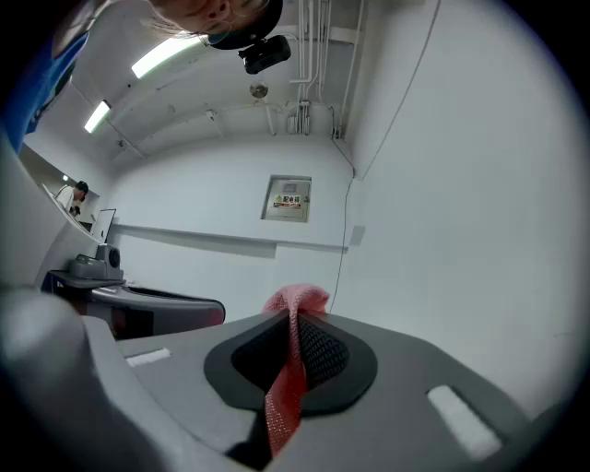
* **distance to pixel <336, 119> minus distance to pixel <407, 179>:** 0.768 m
* **sensor-to-pixel <285, 268> distance:** 1.238 m
* **estimated depth of pixel <338, 163>:** 1.456 m
* **Euclidean distance pixel <378, 134> to pixel <336, 119>:** 0.839 m
